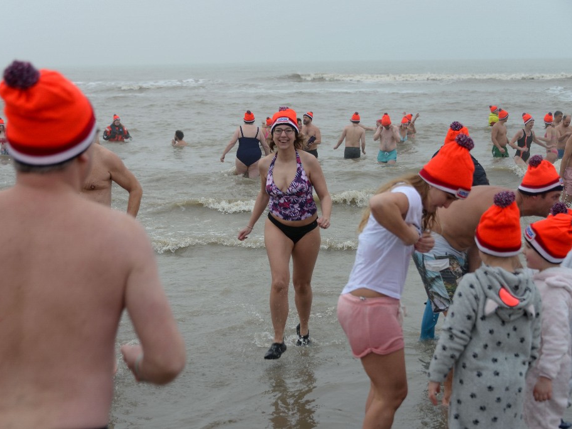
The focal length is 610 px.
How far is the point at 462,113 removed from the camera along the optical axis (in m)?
31.9

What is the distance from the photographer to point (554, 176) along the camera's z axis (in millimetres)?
3855

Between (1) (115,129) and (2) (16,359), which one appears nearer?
(2) (16,359)

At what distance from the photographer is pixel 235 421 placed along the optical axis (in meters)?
4.37

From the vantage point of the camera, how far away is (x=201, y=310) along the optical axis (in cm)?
657

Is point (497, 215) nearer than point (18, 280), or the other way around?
point (18, 280)

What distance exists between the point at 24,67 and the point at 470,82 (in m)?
63.1

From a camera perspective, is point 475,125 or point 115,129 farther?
point 475,125

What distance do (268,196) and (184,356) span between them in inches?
149

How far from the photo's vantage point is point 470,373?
3.02 meters

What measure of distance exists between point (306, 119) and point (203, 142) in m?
7.84

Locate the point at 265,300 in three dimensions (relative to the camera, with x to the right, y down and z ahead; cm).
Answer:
(-23, 97, 692)

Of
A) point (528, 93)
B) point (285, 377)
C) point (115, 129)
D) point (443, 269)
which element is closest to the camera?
point (443, 269)

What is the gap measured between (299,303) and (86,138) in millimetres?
3923

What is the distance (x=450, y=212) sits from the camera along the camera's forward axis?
426 centimetres

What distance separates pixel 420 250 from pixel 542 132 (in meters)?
23.0

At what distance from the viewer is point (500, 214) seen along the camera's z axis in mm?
3106

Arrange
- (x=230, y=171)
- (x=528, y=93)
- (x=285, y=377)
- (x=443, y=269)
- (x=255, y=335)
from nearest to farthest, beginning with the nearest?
(x=443, y=269), (x=285, y=377), (x=255, y=335), (x=230, y=171), (x=528, y=93)

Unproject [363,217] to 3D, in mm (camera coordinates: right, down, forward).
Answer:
(461, 15, 3642)

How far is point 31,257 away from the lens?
169 centimetres

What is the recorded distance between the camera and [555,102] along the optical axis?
119 feet

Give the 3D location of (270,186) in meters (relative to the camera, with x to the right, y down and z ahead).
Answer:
(-0.13, -0.24, 5.32)

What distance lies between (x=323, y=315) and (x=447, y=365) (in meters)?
3.34
